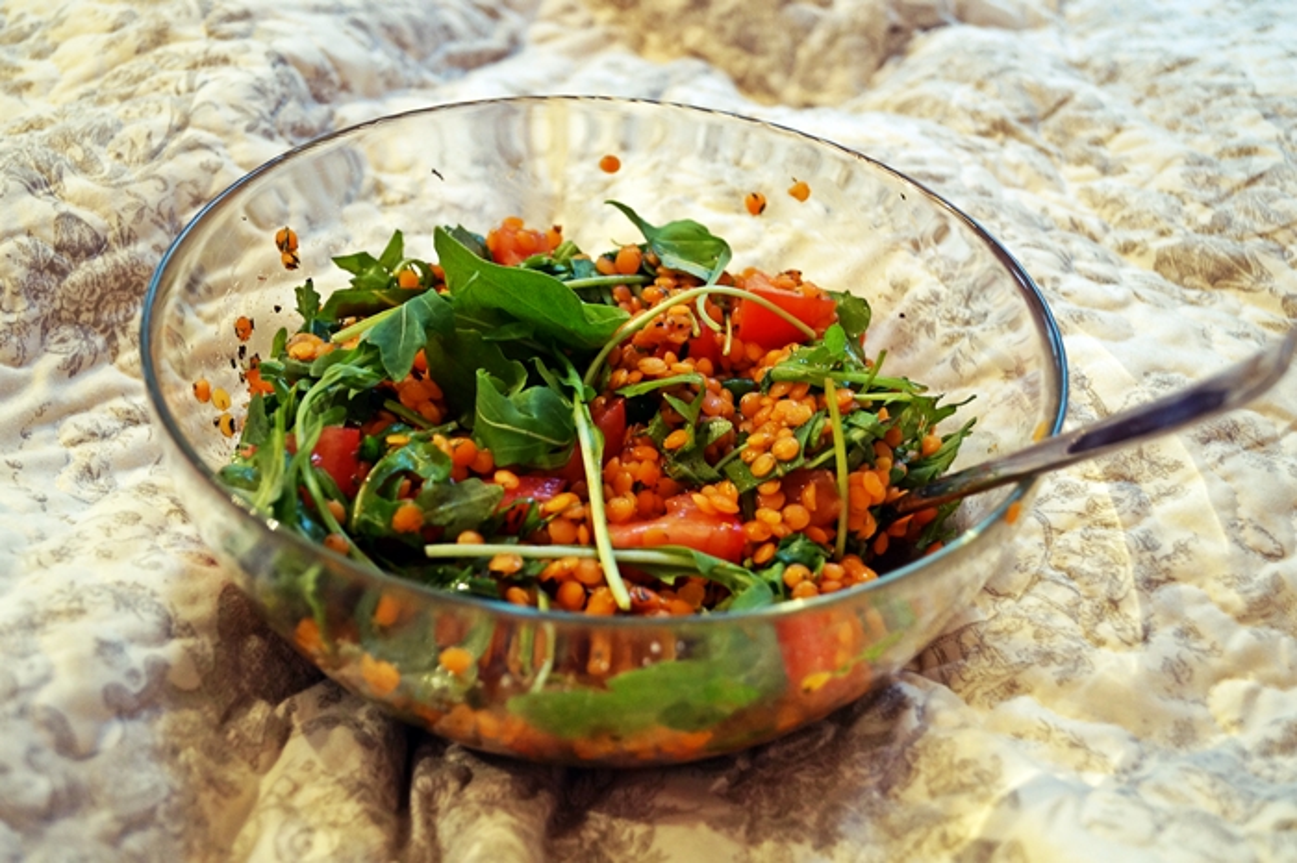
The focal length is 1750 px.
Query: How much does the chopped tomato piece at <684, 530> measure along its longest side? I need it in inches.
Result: About 1.2 inches.
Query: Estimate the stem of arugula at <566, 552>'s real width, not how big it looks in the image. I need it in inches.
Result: Around 0.1 inches across.
